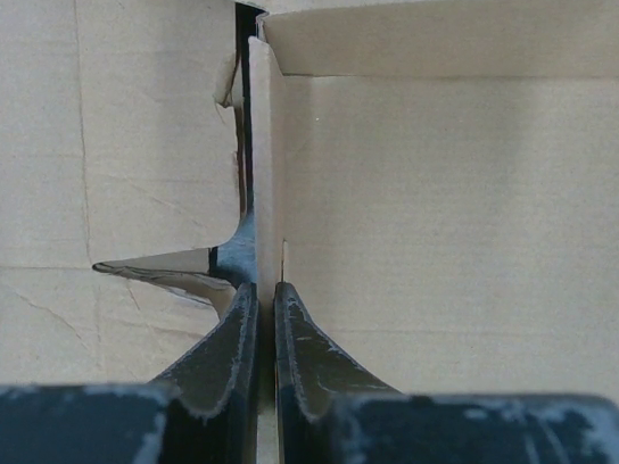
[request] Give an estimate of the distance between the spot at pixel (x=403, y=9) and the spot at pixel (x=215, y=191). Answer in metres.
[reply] Approximately 0.089 m
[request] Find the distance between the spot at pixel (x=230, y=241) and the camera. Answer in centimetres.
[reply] Approximately 18.9 cm
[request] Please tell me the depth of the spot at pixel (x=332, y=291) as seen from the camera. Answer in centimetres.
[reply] Approximately 19.3 cm
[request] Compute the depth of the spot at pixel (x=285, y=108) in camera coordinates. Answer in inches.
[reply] Approximately 7.1 in
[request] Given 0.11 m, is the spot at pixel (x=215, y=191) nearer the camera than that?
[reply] No
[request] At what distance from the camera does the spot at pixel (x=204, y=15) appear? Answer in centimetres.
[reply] Approximately 17.2 cm
